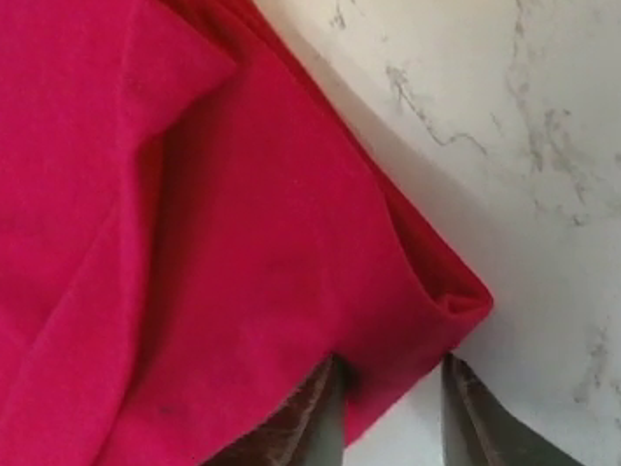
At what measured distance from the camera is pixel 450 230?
0.476ft

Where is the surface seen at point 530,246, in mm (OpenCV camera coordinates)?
(45, 3, 136)

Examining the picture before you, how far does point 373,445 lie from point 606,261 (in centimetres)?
7.2

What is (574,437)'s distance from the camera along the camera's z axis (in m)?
0.134

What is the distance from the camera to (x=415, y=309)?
139 millimetres

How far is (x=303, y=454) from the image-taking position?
9.1cm

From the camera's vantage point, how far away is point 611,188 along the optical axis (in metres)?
0.125

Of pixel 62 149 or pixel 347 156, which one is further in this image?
pixel 62 149

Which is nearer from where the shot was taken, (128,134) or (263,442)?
(263,442)

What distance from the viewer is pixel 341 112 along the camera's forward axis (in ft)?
0.517

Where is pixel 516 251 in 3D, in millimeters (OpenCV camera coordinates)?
(43, 4, 137)

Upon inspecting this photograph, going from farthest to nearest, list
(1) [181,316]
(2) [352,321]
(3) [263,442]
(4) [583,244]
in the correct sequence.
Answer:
(1) [181,316], (2) [352,321], (4) [583,244], (3) [263,442]

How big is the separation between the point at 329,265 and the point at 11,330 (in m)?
0.122

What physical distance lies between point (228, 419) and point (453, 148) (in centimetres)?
8.9

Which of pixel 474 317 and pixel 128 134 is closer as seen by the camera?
pixel 474 317

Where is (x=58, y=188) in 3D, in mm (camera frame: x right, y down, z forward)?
(-72, -12, 209)

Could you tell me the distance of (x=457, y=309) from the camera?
0.140 metres

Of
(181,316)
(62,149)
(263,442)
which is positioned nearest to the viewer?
(263,442)

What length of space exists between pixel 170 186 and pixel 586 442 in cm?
11.2

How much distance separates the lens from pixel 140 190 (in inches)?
6.67

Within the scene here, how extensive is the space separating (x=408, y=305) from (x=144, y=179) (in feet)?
0.233

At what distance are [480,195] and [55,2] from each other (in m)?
0.131

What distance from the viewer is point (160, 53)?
15.5cm
